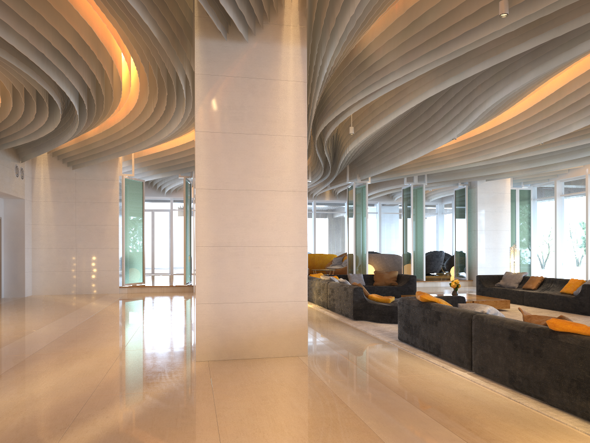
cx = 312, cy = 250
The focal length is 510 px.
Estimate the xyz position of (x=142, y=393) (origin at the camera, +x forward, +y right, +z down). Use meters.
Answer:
(4.32, -1.44, 1.20)

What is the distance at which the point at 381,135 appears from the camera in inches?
494

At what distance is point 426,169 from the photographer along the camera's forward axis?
14843mm

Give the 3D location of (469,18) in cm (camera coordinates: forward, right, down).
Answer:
(552, 170, -251)

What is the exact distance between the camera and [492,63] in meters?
6.38

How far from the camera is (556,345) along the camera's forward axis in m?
3.78

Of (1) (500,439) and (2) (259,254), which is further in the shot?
(2) (259,254)

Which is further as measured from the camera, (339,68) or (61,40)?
(339,68)

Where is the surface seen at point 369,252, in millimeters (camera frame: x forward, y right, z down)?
(22271, 2456, 58)

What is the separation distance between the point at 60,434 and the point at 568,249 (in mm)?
16622

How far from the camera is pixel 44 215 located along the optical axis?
560 inches

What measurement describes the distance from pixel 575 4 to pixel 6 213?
1365 centimetres

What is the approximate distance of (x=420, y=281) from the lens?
16832 mm

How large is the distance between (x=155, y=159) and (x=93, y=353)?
389 inches

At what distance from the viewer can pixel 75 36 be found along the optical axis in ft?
21.2

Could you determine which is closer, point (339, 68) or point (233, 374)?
point (233, 374)

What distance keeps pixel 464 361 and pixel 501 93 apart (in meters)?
4.58

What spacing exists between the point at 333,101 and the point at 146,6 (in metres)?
4.18

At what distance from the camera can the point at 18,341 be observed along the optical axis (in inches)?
269

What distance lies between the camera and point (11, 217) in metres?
13.5

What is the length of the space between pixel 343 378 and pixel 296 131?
2.79 metres

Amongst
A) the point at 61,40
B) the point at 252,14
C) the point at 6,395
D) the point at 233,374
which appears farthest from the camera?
the point at 61,40

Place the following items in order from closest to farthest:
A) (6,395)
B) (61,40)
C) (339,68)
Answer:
(6,395)
(61,40)
(339,68)
